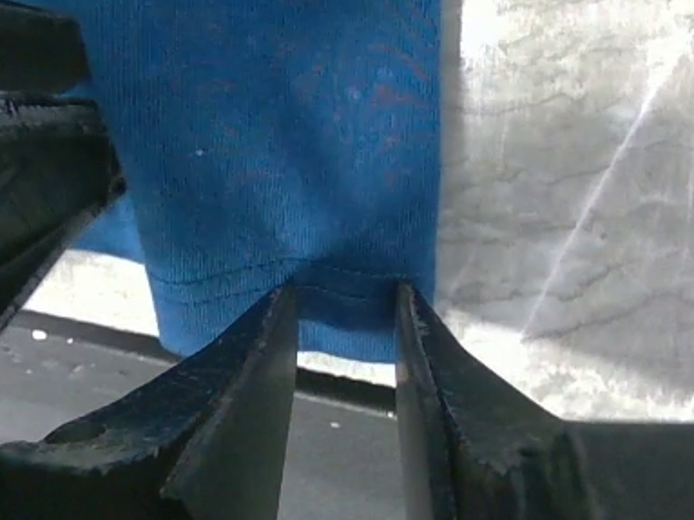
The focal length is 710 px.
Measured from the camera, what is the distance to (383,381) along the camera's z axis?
178 millimetres

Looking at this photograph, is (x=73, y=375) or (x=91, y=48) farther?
(x=73, y=375)

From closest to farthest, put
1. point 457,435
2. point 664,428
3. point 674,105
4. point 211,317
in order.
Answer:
1. point 664,428
2. point 457,435
3. point 674,105
4. point 211,317

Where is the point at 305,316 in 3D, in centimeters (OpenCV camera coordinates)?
(-0.9, 1.3, 16.3)

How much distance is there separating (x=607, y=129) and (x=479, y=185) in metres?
0.027

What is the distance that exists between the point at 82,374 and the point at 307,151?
133 millimetres

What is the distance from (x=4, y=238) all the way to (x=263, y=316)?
46mm

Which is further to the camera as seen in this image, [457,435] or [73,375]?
[73,375]

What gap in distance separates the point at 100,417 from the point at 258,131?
0.240 ft

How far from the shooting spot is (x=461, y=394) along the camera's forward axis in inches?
3.57

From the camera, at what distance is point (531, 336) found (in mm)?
151

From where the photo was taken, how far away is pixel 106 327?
0.217 m

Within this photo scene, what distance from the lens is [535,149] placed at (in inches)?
5.03

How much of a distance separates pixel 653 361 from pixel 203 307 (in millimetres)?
97

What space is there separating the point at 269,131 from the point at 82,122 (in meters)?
0.035

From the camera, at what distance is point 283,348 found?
128 mm

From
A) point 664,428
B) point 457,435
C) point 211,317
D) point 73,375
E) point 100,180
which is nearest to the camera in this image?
point 664,428

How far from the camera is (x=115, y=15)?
14.1 cm

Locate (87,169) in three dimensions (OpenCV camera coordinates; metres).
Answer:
(-0.048, -0.017, 0.133)

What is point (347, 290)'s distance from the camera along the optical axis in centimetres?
15.5

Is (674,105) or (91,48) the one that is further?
(91,48)

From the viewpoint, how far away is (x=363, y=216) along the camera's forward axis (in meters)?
0.145

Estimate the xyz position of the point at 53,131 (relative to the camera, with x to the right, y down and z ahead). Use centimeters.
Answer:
(-4.9, -2.2, 12.0)
